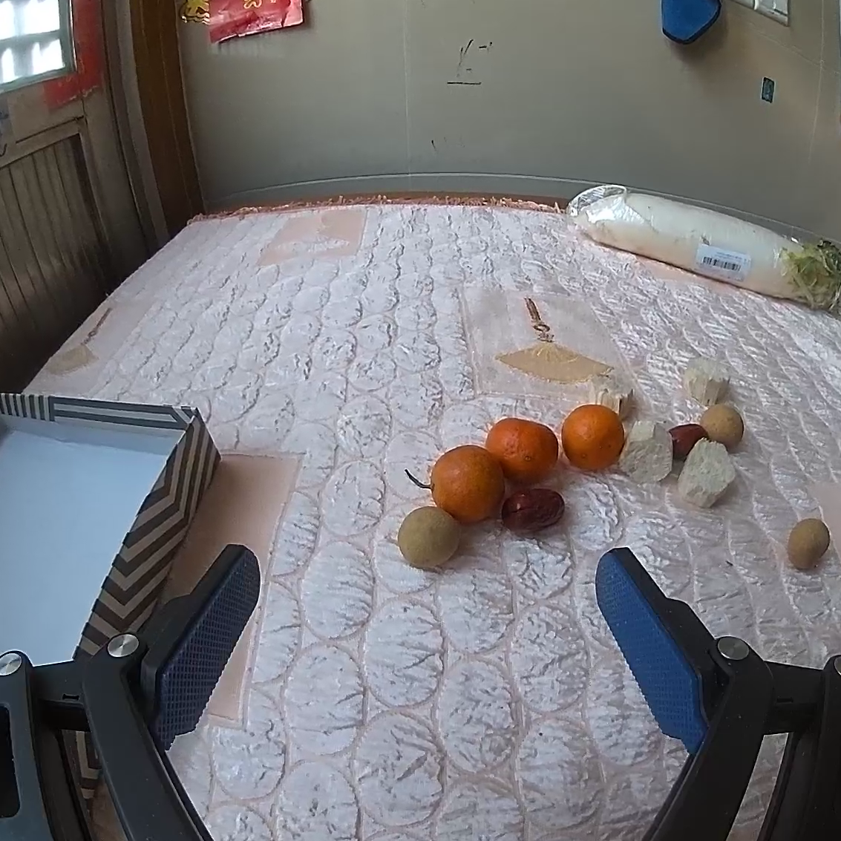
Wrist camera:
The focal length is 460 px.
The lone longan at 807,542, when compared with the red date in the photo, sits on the right.
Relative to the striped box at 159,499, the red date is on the right in the image.
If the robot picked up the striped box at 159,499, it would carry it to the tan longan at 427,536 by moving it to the right in the frame.
